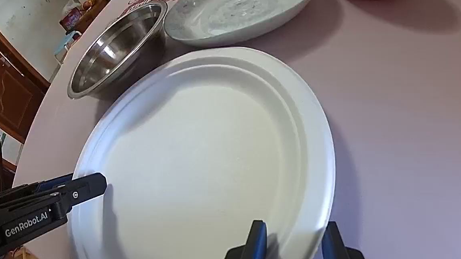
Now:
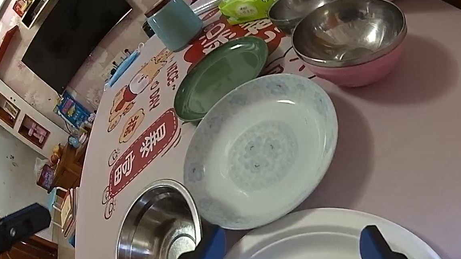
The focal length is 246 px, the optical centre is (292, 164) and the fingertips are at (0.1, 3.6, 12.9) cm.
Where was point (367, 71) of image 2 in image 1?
out of view
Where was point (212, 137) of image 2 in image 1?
out of view
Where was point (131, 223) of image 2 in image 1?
[116, 29]
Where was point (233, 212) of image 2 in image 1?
[190, 36]
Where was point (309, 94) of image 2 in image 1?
out of view
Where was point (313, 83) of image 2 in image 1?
out of view
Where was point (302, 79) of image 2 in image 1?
out of view
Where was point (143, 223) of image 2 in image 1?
[124, 33]
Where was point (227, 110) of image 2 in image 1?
out of view
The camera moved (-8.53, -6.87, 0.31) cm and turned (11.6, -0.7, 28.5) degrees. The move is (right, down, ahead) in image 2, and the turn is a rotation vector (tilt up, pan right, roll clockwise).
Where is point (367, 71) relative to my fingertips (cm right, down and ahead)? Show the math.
In image 1: out of view, so can't triangulate
Depth by eye: about 20.3 cm
Right of the camera: about 6.7 cm
Down from the camera: about -8.4 cm
Offset = (right, down, depth) - fingertips = (6.7, -8.4, 20.3) - (0.1, 3.6, 12.9) = (6.6, -12.0, 7.4) cm
If I closed now, would that point be between the fingertips? no
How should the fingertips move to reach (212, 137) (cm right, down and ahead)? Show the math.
In image 1: out of view, so can't triangulate
Depth by eye: about 28.6 cm
Right of the camera: about -9.8 cm
Down from the camera: about -3.3 cm
Offset = (right, down, depth) - fingertips = (-9.8, -3.3, 28.6) - (0.1, 3.6, 12.9) = (-9.9, -6.9, 15.7) cm
If I closed now, would that point be between the fingertips? no
